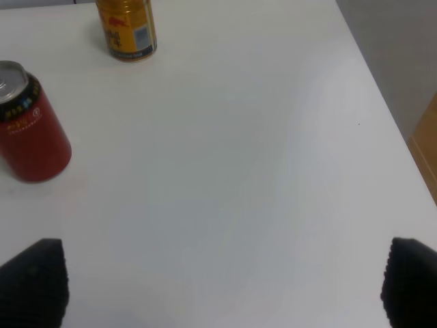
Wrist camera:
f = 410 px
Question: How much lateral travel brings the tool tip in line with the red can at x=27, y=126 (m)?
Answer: 0.165 to the left

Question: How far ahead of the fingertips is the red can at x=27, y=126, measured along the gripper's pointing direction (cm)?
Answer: 26.2

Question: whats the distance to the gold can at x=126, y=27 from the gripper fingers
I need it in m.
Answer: 0.441

